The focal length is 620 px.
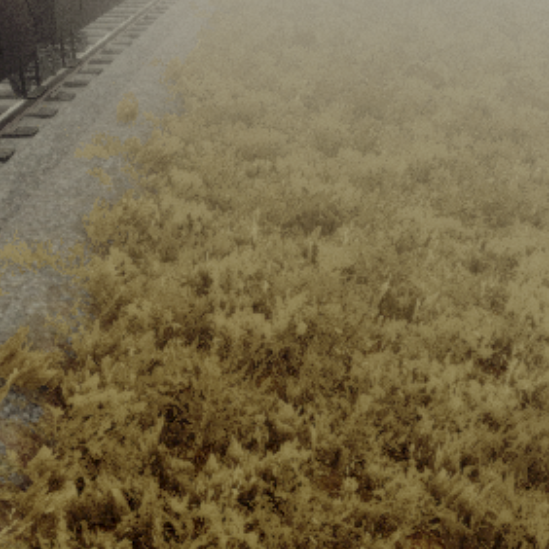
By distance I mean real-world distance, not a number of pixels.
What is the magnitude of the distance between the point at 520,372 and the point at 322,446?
6.32ft

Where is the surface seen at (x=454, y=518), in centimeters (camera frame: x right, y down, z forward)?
(112, 158, 410)

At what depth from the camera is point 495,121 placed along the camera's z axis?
11226 millimetres

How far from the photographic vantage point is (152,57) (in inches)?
591

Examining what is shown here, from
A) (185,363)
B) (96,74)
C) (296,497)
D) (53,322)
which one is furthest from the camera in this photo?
(96,74)

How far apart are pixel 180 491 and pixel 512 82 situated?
44.0 feet

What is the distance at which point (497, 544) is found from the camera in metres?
4.15

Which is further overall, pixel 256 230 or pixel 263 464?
pixel 256 230

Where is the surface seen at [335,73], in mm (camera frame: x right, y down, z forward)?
(1086, -4006, 13908)

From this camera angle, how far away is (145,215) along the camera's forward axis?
7343 mm

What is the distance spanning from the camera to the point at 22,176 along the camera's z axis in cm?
775

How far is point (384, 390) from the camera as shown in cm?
503

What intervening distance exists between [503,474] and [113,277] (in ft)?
12.3

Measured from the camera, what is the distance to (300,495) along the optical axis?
3907 millimetres

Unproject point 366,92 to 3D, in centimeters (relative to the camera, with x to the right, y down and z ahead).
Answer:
(148, -311, 1205)

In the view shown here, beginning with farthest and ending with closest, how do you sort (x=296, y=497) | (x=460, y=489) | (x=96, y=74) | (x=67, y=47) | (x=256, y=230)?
(x=96, y=74)
(x=67, y=47)
(x=256, y=230)
(x=460, y=489)
(x=296, y=497)

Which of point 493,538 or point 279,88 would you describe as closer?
point 493,538

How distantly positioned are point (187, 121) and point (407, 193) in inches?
158

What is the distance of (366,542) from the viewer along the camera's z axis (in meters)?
3.89

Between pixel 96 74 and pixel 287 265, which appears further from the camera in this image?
pixel 96 74

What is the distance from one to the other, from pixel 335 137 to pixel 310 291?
218 inches

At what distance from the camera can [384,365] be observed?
536 cm

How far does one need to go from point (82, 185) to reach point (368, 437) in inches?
200
